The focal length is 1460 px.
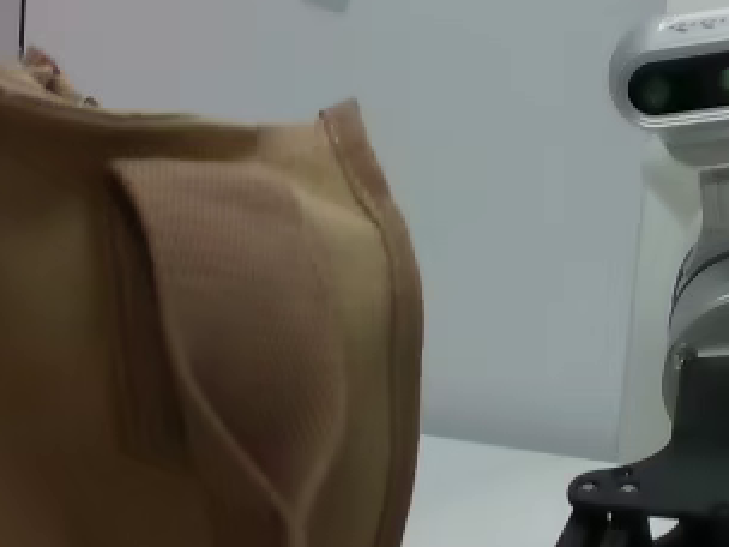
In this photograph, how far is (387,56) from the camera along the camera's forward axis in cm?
89.9

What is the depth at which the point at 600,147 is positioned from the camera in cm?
86.2

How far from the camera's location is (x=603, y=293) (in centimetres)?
86.7

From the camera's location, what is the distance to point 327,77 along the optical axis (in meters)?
0.91

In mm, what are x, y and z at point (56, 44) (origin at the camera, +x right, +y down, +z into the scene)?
(-203, -151, 971)

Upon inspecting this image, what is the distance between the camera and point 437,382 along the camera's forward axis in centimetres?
90.2

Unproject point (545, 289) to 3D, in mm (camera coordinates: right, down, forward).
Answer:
(109, 9, 877)

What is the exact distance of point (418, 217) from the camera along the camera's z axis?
89.9cm

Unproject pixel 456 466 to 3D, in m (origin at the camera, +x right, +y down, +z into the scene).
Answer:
(0.051, 0.107, 0.805)

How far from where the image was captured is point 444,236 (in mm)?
895

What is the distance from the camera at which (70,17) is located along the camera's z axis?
96.6 cm

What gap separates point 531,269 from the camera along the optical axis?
87.9 centimetres
